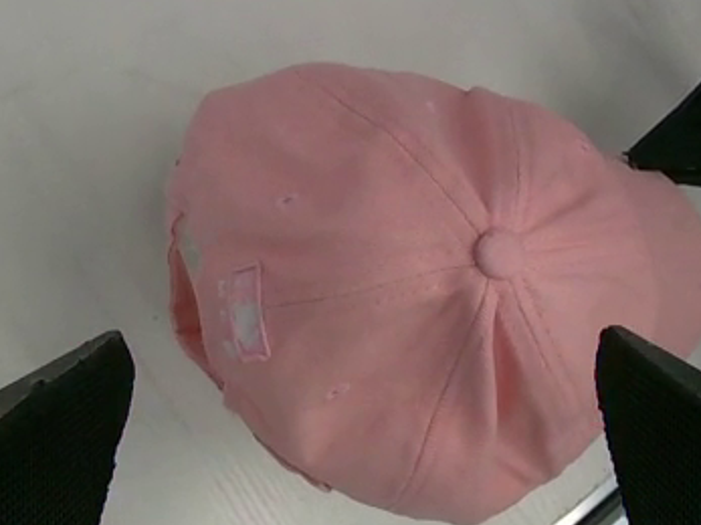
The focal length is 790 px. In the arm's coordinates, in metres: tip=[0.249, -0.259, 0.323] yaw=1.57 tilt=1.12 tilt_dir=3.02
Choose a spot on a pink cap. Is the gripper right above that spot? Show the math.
Pink cap: at (407, 253)
Going straight down, the gripper lands at: (289, 363)
Offset right in the picture ≈ 0.031 m
Offset up in the picture ≈ 0.031 m
Picture right, in the arm's axes = (cos(yaw), sin(yaw)) = (cos(1.57), sin(1.57)) = (0.001, 1.000)
Picture up, in the arm's axes = (-sin(yaw), cos(yaw)) = (-1.000, 0.001)
Move = offset right × picture right + offset up × picture up = 0.031 × (0.001, 1.000) + 0.031 × (-1.000, 0.001) = (-0.031, 0.031) m
Goal = tip + move = (0.249, -0.259) + (-0.031, 0.031) = (0.218, -0.228) m
Distance to move = √((-0.031)² + 0.031²) = 0.044 m
Lined up (within 0.02 m)? 0.044 ≥ 0.02, so no
